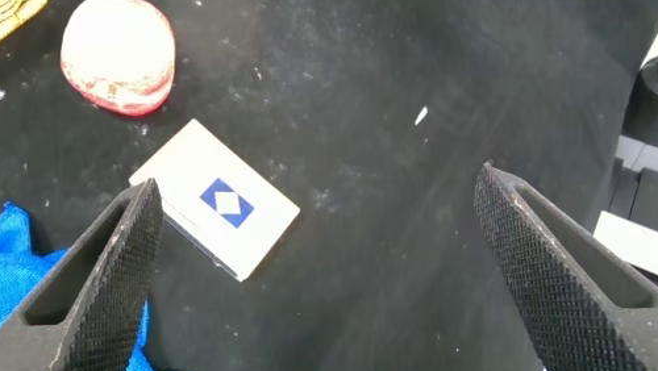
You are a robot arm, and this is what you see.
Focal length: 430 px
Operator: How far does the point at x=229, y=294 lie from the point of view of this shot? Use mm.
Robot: 270mm
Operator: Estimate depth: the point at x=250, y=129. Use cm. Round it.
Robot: 32cm
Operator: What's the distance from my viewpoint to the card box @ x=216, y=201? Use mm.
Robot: 271mm
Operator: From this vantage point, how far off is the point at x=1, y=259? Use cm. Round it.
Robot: 19cm
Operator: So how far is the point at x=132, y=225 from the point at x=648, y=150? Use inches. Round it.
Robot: 24in
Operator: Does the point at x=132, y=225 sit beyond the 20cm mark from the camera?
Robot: nope
